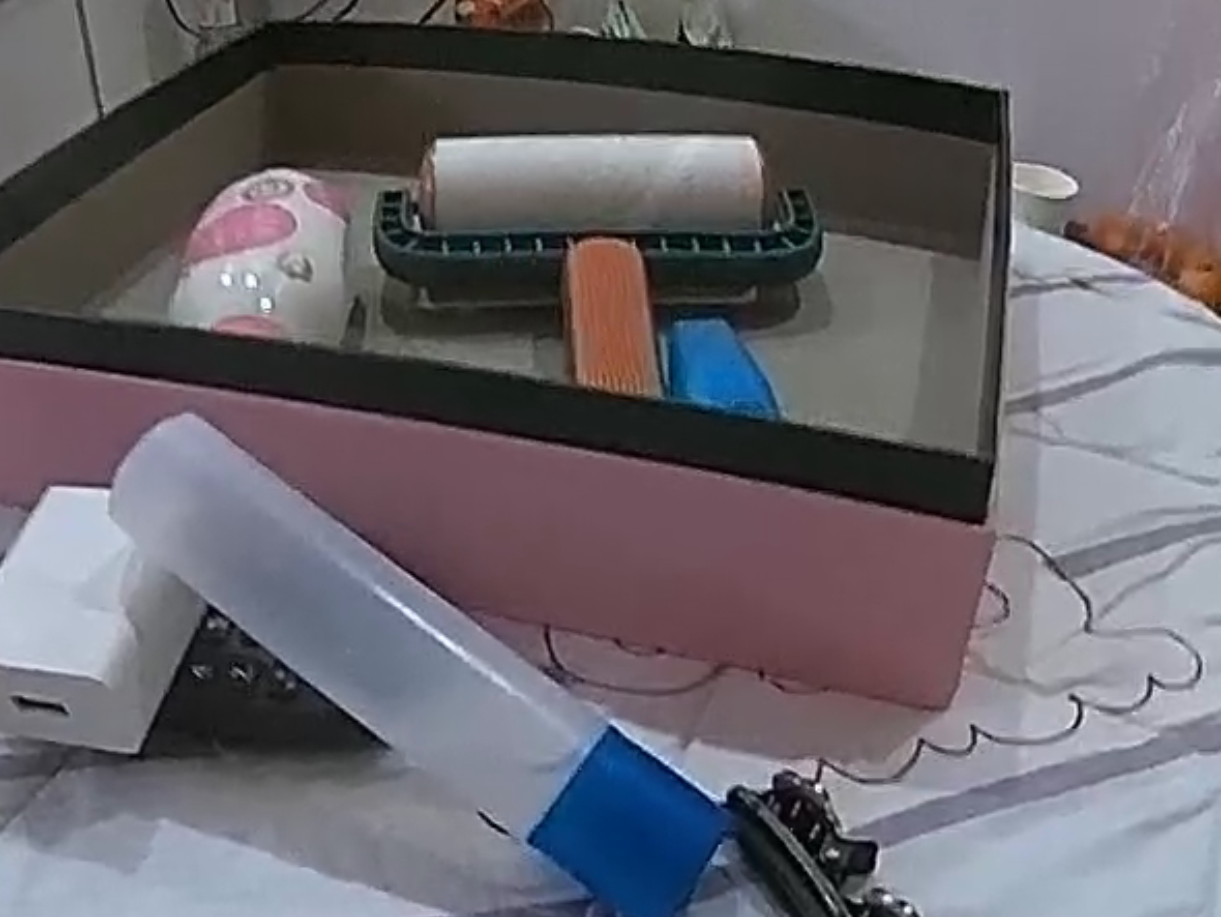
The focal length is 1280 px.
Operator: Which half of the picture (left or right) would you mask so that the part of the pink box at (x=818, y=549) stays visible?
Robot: Left.
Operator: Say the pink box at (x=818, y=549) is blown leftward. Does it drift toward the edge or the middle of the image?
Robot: The middle.
